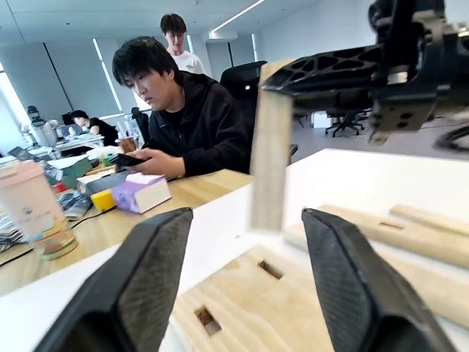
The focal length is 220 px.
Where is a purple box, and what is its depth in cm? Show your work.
Position in the image: (143, 195)
Edges: (116, 203), (165, 179)
Size in the image = √((165 − 116)² + (203 − 179)²) = 55 px
True size ≈ 14.5 cm
Distance from the camera = focal length × true size / size in the image = 220 × 14.5 / 55 = 58.0 cm
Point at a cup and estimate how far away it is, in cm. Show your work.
Position in the image: (33, 210)
Edges: (11, 165), (56, 257)
Size in the image = √((56 − 11)² + (257 − 165)²) = 102 px
True size ≈ 18.2 cm
Distance from the camera = focal length × true size / size in the image = 220 × 18.2 / 102 = 39.3 cm
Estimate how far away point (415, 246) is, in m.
0.281
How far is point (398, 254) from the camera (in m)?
0.287
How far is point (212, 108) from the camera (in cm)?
84.5
